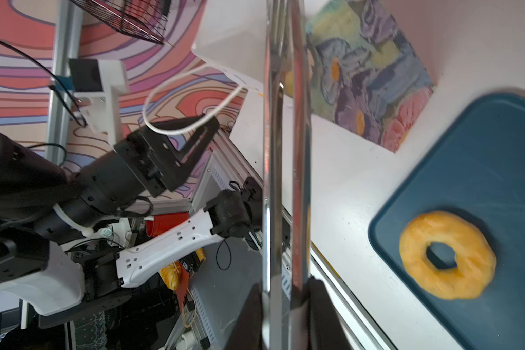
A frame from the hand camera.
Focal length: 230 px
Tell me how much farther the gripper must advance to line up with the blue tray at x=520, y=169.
0.185 m
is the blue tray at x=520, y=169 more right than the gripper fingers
Yep
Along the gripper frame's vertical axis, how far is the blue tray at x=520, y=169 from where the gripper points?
Down by 0.039 m
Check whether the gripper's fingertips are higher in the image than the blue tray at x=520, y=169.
Nope
